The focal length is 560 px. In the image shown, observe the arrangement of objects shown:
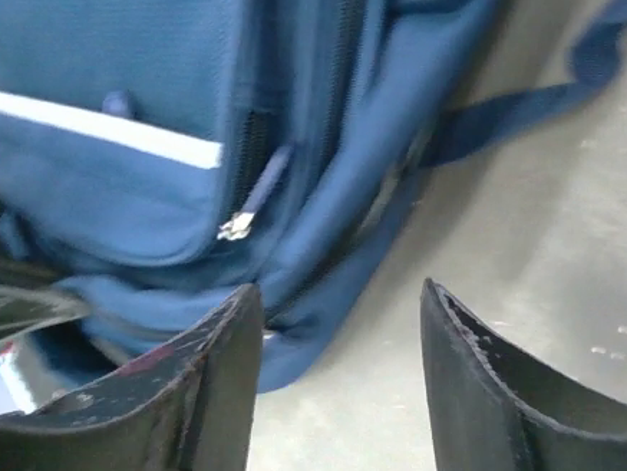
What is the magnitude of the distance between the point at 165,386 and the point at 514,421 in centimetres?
5.0

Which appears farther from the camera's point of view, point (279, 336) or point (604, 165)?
point (279, 336)

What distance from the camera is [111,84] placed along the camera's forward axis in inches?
9.84

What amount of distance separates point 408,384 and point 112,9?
21.2 centimetres

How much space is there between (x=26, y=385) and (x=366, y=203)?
1.294 feet

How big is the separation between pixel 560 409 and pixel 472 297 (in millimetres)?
173

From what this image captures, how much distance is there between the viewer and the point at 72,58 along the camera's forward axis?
10.63 inches

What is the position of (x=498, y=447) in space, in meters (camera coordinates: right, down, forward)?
(0.027, 0.030, 0.079)

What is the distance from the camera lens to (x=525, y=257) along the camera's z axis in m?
0.226

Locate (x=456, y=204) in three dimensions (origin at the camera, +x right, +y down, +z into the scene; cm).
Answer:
(6.4, -1.4, 24.6)

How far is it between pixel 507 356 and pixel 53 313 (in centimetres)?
26.9

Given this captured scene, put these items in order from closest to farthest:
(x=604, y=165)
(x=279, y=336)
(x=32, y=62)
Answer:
(x=604, y=165) → (x=279, y=336) → (x=32, y=62)

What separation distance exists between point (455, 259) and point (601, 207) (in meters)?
0.065

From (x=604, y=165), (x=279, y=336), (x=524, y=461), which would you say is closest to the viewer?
(x=524, y=461)

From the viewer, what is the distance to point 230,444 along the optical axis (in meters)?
0.115

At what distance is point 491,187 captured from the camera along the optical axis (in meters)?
0.236

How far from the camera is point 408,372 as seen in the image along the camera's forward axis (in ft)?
0.854

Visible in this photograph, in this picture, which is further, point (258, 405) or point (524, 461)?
point (258, 405)

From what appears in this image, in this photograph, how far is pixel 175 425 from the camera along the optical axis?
0.258ft

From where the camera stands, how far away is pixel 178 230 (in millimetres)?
224

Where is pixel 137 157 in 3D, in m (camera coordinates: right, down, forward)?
(-0.072, -0.032, 0.237)

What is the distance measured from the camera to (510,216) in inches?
9.07

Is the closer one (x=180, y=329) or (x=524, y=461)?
(x=524, y=461)
